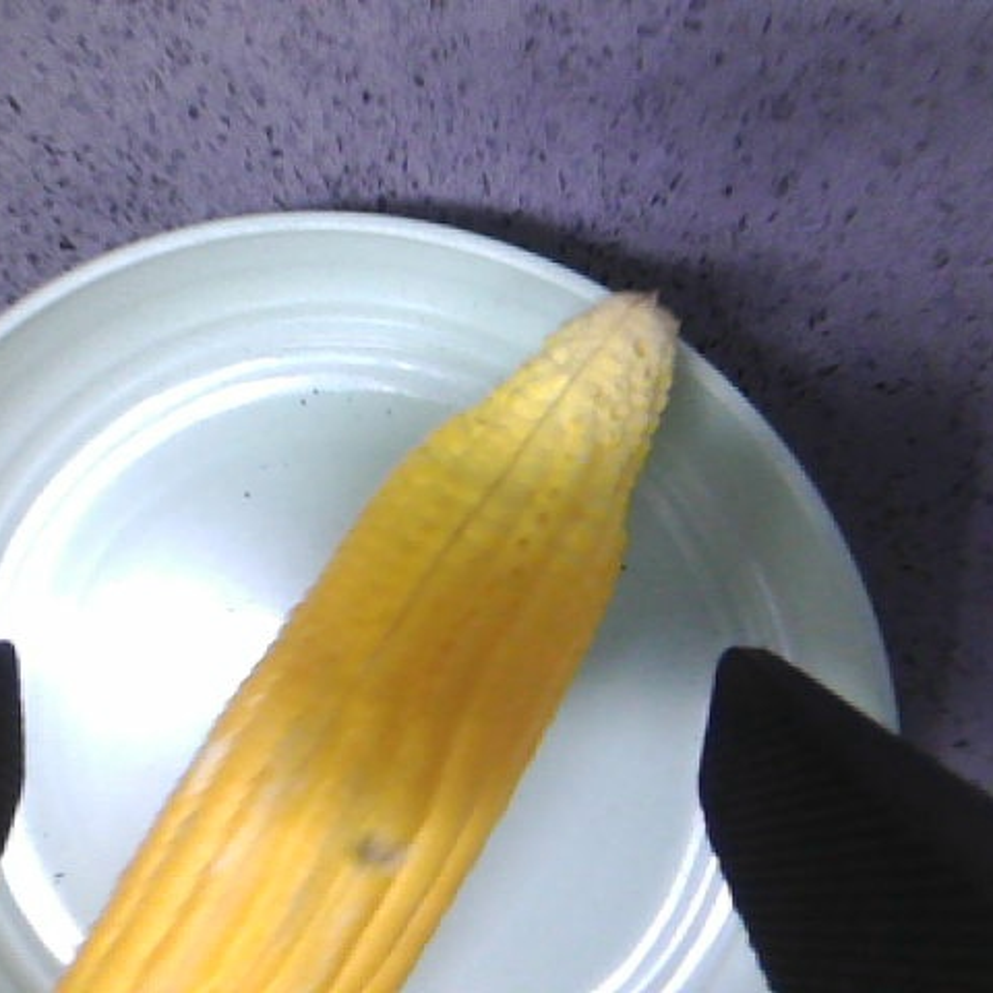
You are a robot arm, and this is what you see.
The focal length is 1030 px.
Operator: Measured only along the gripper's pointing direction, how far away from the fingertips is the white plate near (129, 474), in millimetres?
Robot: ~90 mm
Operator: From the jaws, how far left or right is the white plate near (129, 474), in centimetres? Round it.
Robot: left by 5 cm
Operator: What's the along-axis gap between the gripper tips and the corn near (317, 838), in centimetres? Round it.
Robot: ~1 cm
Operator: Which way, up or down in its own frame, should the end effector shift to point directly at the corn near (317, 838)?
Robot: down
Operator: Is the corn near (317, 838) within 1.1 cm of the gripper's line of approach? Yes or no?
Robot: no
